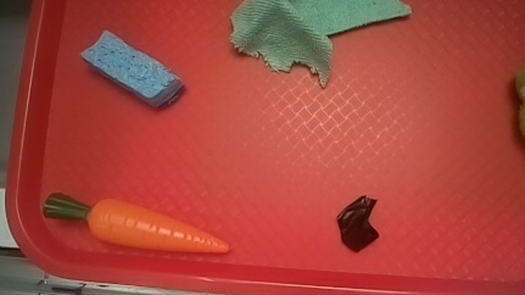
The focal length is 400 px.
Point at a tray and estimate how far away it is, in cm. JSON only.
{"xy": [290, 144], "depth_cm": 28.5}
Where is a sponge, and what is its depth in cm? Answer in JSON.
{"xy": [132, 68], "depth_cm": 26.9}
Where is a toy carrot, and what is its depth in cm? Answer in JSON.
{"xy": [147, 226], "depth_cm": 27.0}
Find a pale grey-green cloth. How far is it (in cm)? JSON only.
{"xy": [320, 1], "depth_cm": 28.8}
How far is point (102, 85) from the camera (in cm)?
29.2
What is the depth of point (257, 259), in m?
0.280
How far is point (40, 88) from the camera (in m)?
0.283
